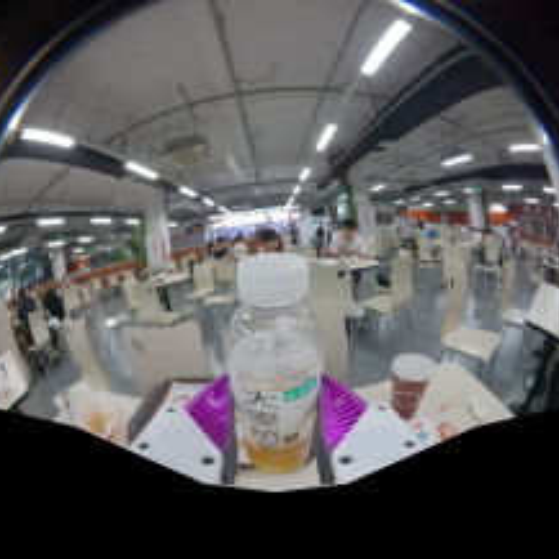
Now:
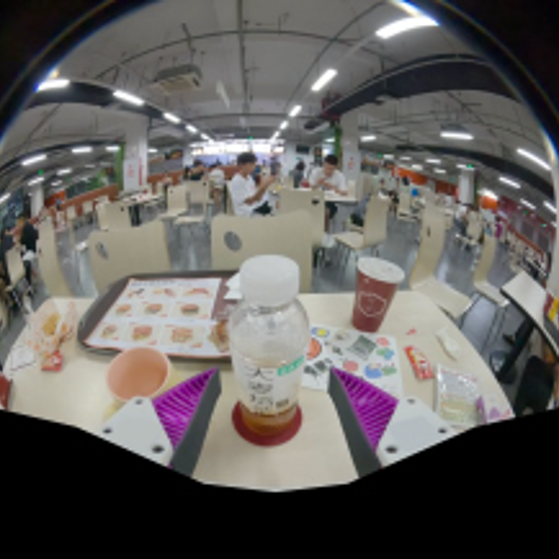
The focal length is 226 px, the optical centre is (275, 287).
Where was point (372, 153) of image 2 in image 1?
[384, 201]
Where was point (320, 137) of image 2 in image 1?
[333, 196]
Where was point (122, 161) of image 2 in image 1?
[144, 235]
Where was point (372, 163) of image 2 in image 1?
[386, 212]
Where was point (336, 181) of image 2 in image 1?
[356, 245]
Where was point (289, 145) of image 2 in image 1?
[305, 209]
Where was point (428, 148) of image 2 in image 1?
[434, 181]
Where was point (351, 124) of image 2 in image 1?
[359, 178]
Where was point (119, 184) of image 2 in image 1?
[144, 259]
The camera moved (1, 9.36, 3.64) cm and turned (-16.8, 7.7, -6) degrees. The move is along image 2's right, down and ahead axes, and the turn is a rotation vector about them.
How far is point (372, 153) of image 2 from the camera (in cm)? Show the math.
Same point in image 1: (384, 201)
Lens distortion: too large to triangulate
Estimated depth: about 643.9 cm
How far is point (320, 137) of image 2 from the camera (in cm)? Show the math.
Same point in image 1: (333, 196)
Lens distortion: too large to triangulate
Estimated depth: about 656.6 cm
